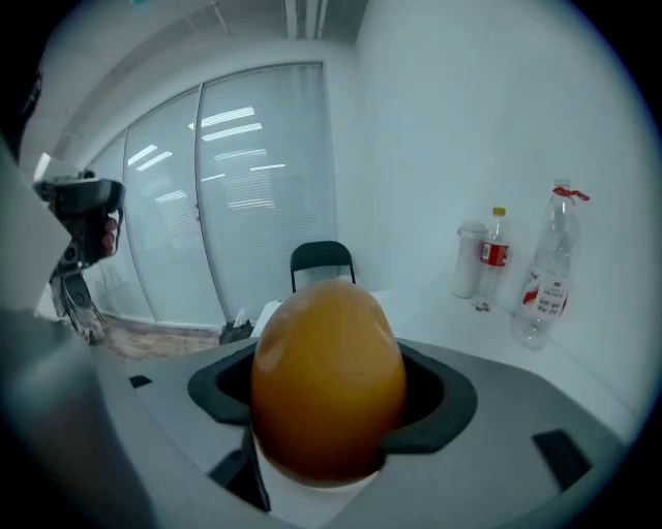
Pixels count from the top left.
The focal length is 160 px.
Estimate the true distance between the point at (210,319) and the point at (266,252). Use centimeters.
approximately 98.2 cm
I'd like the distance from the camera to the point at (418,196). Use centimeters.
approximately 55.6 cm
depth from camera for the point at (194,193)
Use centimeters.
approximately 100.9 cm
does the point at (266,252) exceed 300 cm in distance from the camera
no
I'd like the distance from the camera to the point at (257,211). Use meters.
approximately 1.126 m
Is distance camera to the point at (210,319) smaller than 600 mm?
no
